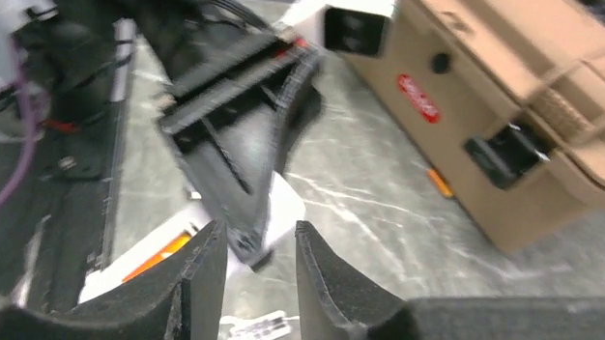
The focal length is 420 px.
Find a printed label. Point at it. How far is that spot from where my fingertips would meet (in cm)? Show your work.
Where the fingertips would meet: at (259, 228), depth ~ 14.9 cm
Printed label: at (422, 104), depth ~ 52.0 cm
Forward = object depth - fingertip depth = 52.0 - 14.9 = 37.1 cm
Right of the fingertips ~ 18.9 cm
Down from the fingertips ~ -10.7 cm
Straight-line distance = sqrt(forward**2 + right**2 + down**2) = sqrt(37.1**2 + 18.9**2 + (-10.7)**2) = 43.0 cm
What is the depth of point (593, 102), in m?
0.348
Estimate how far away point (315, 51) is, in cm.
23.6
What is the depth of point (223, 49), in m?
0.252
